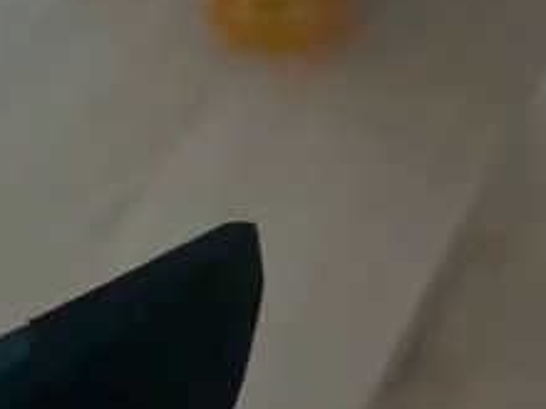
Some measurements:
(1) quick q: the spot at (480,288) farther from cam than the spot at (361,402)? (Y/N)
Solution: Y
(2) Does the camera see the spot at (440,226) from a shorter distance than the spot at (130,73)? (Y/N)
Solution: Y
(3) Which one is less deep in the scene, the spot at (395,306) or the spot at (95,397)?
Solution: spot at (95,397)
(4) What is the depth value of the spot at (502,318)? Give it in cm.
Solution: 32.9
